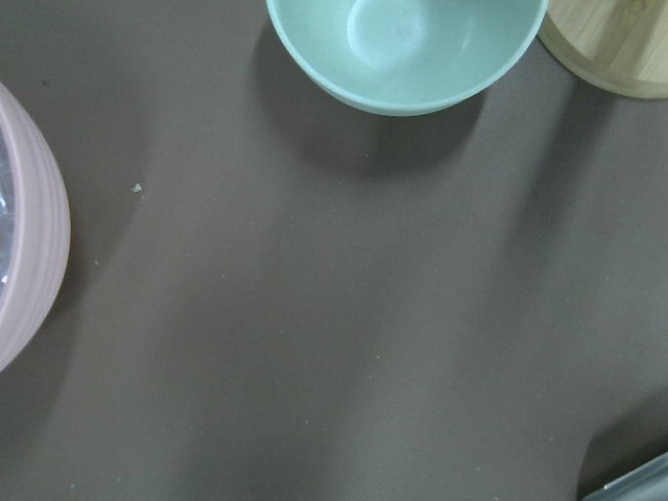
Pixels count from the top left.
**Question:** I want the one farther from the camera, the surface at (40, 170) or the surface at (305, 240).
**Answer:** Comparing the surface at (40, 170) with the surface at (305, 240), the object at greater depth is the surface at (305, 240).

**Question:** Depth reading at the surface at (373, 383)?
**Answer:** From where the picture was taken, the surface at (373, 383) is about 0.273 m away.

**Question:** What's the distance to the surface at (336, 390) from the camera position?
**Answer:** The surface at (336, 390) appears at a camera distance of 0.273 m.

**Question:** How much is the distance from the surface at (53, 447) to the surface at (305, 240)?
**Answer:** In the real scene, the surface at (53, 447) and the surface at (305, 240) are separated by 0.187 m, point to point.

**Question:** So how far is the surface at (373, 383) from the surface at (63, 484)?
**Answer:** The direct distance between the surface at (373, 383) and the surface at (63, 484) works out to 0.187 m.

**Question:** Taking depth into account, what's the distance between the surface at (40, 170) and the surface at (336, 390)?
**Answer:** The segment joining the surface at (40, 170) and the surface at (336, 390) has a length of 0.183 m.

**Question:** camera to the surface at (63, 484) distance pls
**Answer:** In camera coordinates, the surface at (63, 484) has a depth of 0.275 m.

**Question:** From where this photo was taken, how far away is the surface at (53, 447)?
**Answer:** Measured from the camera, the surface at (53, 447) is 0.276 m away.

